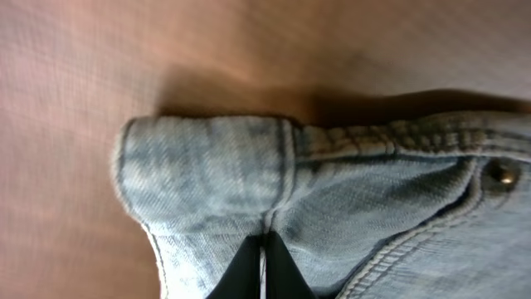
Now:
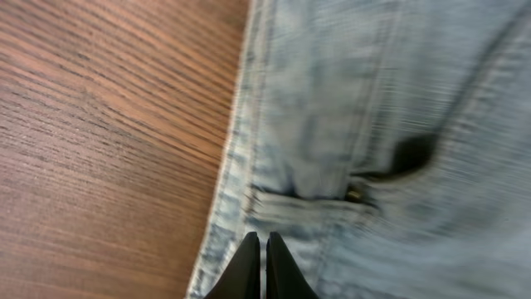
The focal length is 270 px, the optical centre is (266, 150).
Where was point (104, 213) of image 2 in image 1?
[36, 147]
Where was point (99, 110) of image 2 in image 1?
out of view
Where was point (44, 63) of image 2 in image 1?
out of view
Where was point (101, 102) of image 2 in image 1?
out of view
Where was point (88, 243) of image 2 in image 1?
[29, 186]
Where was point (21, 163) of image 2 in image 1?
out of view
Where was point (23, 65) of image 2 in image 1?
out of view
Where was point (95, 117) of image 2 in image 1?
out of view
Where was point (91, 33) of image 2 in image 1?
out of view
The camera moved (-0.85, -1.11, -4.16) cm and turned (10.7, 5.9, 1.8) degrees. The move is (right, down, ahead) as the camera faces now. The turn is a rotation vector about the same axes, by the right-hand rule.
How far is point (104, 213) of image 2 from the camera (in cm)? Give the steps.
In image 1: (36, 147)
Lens distortion: small
Corrected for the turn = (36, 147) rotated by (-10.7, -5.9, -1.8) degrees = (-21, 209)
Shift in x = -21 - 104 = -125 px
Pixels from centre = -21 - 266 = -287 px
Depth = (focal length · move right - pixels from centre · move ahead) / shift = (270 · (-0.85) - (-287) · (-4.16)) / (-125) = (-229.5 - 1193.92) / (-125) = -1423.42 / (-125) = 11.4 cm
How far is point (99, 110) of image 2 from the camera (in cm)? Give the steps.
In image 1: out of view, so can't triangulate
Depth by eye ≈ 9.4 cm
